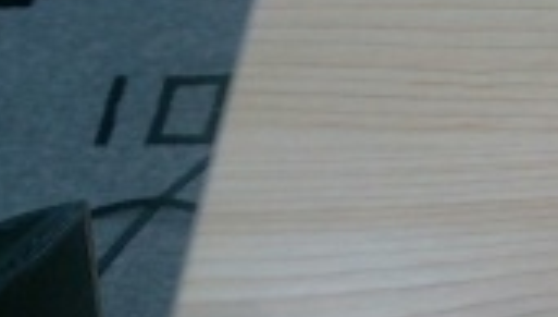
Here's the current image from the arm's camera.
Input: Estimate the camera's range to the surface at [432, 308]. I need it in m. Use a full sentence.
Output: The distance between the lens and the surface at [432, 308] is 0.136 metres.
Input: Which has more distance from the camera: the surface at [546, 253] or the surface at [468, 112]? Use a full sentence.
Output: Given the surface at [468, 112] and the surface at [546, 253], the farther one from the lens is the surface at [468, 112].
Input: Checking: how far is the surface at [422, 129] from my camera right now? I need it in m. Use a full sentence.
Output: From the lens, the surface at [422, 129] is about 0.168 metres away.
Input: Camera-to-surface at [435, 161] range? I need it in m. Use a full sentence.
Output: The distance between the lens and the surface at [435, 161] is 0.161 metres.
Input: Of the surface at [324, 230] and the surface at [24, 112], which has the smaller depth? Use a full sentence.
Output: Depth-wise, of the surface at [324, 230] and the surface at [24, 112], the nearer is the surface at [324, 230].
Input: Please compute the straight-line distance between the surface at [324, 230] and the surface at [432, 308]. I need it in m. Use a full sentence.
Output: The surface at [432, 308] lies at a distance from the surface at [324, 230] of about 0.030 metres.
